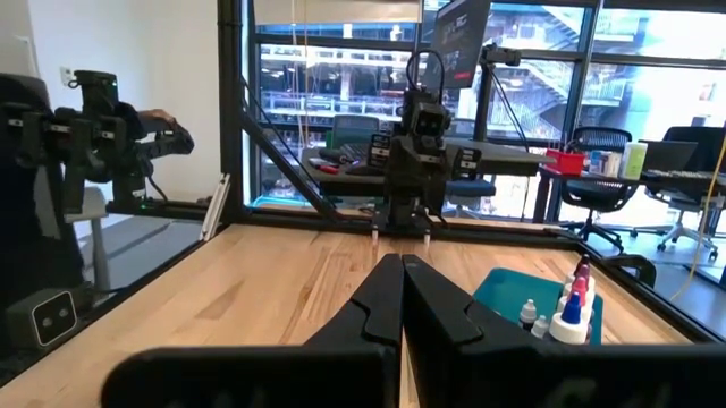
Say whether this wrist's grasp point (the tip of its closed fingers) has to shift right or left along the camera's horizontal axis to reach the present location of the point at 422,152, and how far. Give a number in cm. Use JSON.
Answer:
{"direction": "right", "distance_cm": 7.4}

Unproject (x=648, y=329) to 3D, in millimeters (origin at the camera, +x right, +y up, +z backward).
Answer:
(367, -164, -482)

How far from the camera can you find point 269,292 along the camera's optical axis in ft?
1.675

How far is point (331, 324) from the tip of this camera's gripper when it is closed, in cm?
4.7

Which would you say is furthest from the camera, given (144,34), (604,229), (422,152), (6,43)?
(604,229)

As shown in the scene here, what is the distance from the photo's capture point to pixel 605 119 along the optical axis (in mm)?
3320

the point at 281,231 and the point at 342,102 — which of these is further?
the point at 342,102

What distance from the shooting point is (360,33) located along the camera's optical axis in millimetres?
3244

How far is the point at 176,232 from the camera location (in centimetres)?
71.6

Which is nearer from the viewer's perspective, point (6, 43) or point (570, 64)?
point (6, 43)

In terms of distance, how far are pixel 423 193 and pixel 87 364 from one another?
1.960ft

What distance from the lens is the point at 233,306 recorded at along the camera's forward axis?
0.472 metres

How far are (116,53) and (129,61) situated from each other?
0.109 meters

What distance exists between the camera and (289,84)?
3.362m

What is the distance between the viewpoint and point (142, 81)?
2.624 metres

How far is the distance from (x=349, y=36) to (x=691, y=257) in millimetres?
3471

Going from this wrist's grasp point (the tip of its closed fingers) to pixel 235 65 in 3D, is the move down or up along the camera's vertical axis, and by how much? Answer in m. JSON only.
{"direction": "up", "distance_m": 0.290}

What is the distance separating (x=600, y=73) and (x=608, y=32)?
1.114 feet

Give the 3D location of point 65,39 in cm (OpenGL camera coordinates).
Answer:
(-169.3, 92.1, -202.5)

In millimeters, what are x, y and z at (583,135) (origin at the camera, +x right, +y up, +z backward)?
(1598, 522, -2746)

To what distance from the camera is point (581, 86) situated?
10.670ft

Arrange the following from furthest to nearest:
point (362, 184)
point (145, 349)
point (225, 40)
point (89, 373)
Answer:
point (362, 184)
point (225, 40)
point (145, 349)
point (89, 373)

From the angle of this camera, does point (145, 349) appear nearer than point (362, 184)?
Yes

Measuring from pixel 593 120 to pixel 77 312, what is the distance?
152.12 inches

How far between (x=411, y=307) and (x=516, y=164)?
3.780ft

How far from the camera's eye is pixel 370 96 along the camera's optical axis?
11.020 feet

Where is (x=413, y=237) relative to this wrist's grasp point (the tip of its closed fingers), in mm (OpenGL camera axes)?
(79, -49, -658)
